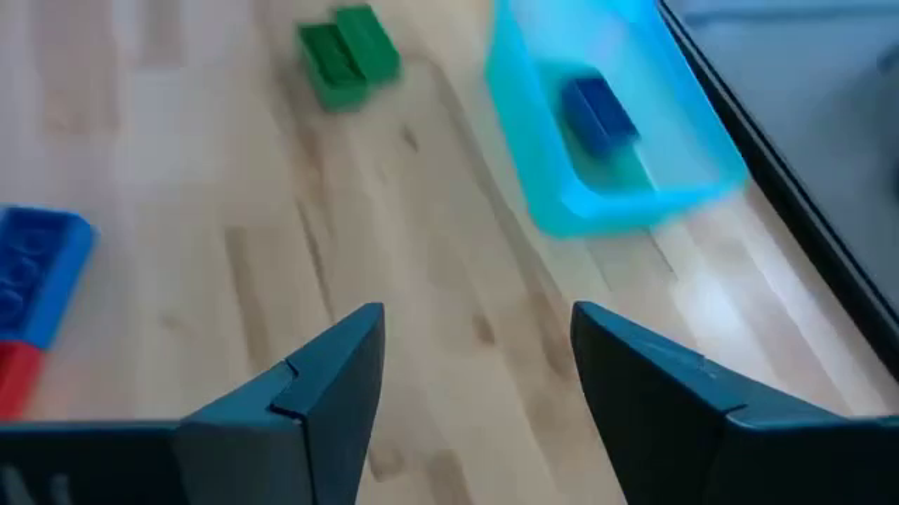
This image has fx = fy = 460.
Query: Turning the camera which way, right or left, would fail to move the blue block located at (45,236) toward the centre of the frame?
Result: Right.
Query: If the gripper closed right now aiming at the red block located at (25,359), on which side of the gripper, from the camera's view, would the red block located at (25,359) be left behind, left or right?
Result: Left.
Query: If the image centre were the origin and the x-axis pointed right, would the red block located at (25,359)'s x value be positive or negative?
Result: Negative.
